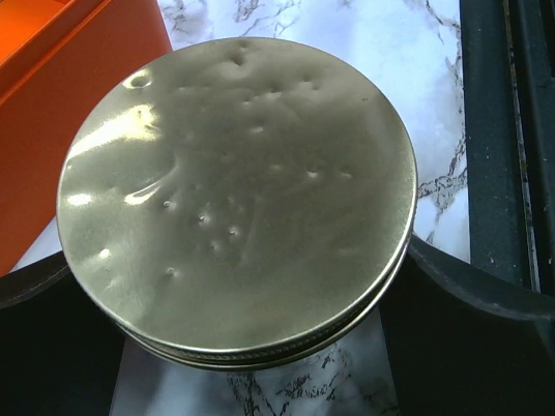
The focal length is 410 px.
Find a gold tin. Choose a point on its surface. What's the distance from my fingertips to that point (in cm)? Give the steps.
Where the fingertips would meet: at (258, 223), depth ≈ 14.9 cm
Gold tin: at (237, 192), depth ≈ 8.6 cm
Forward = object depth - fingertip depth = 8.6 - 14.9 = -6.3 cm
Right of the fingertips ≈ -0.2 cm
Down from the fingertips ≈ -1.4 cm
Total distance = √(forward² + right² + down²) = √((-6.3)² + (-0.2)² + (-1.4)²) = 6.5 cm
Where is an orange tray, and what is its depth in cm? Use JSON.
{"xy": [77, 23], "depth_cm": 13.8}
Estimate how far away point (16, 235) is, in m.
0.146
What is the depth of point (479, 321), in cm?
6.7
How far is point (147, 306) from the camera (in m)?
0.076
